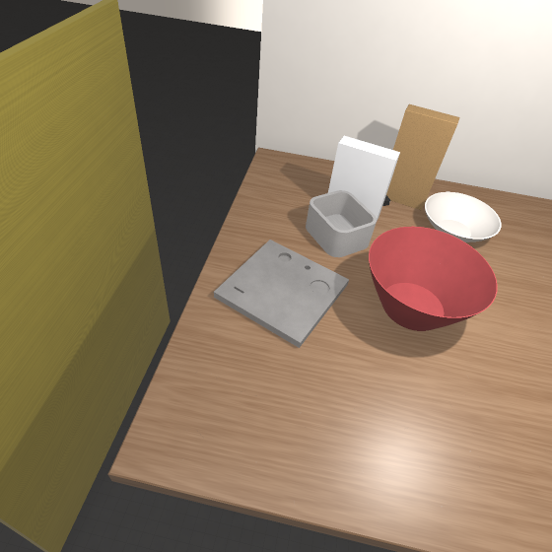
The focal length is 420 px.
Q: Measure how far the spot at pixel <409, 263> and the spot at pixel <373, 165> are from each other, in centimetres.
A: 21.4
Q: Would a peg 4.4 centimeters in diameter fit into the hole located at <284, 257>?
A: no
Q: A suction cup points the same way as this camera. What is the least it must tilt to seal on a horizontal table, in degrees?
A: 44
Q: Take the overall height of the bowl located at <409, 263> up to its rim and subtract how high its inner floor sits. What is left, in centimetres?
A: 10.1
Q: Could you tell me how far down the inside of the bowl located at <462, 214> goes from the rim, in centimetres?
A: 4.5
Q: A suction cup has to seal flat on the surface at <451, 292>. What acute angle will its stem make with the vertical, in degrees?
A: 62
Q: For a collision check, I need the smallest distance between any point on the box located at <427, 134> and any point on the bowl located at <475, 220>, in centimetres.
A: 0.8
